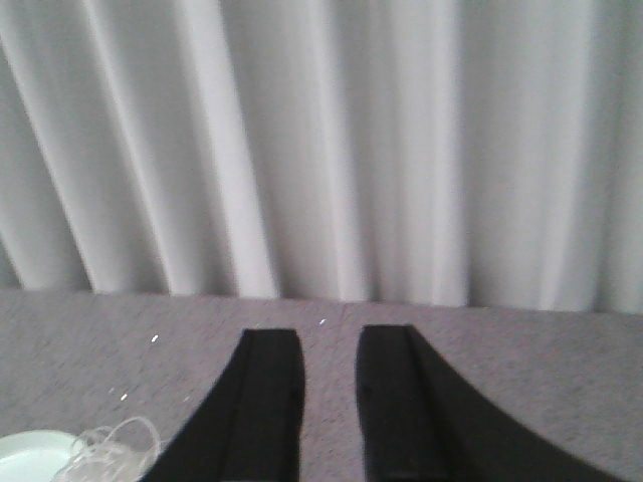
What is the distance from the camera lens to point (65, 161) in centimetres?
68.8

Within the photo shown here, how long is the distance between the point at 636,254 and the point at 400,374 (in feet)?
2.135

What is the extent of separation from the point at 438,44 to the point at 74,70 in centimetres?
45.8

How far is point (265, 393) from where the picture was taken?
86 millimetres

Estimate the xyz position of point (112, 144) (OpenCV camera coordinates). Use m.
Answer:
(-0.290, -0.120, 0.700)

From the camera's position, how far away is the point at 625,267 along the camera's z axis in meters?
0.635

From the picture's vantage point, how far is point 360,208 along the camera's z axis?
65.6 centimetres

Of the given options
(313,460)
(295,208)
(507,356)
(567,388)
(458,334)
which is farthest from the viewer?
(295,208)

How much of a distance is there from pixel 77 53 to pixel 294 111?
0.945 ft

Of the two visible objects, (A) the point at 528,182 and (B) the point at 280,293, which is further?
(B) the point at 280,293

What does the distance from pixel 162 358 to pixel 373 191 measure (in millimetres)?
348

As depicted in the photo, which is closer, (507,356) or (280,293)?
(507,356)

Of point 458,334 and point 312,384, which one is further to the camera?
point 458,334

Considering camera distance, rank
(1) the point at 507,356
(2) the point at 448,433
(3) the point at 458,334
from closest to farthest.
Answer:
(2) the point at 448,433 < (1) the point at 507,356 < (3) the point at 458,334

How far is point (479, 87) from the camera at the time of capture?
0.568 metres

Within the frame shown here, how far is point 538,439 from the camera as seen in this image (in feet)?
0.235

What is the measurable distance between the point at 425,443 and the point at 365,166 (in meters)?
0.573

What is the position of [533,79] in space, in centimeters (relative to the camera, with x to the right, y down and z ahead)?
(23.7, -16.4, 54.8)

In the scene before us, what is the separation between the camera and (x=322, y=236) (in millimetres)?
699

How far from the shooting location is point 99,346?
66.6 centimetres

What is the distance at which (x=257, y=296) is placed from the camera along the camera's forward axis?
2.418 ft

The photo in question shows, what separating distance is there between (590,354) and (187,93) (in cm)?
58.1

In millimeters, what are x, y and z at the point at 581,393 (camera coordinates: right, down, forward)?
(280, 174, 532)
